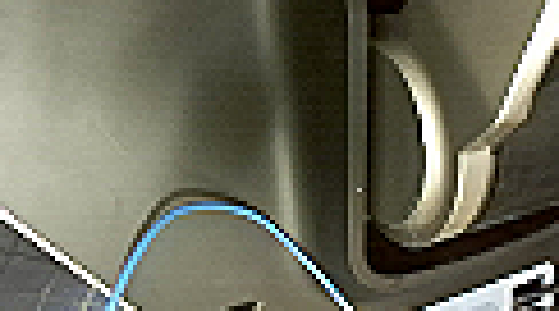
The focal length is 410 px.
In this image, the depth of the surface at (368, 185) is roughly 0.232 metres.
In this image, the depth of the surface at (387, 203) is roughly 0.219 metres.
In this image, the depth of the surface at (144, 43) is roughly 0.213 metres.
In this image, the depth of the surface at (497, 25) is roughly 0.146 metres.
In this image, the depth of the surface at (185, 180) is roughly 0.234 metres.
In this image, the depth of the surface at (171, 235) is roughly 0.236 metres.
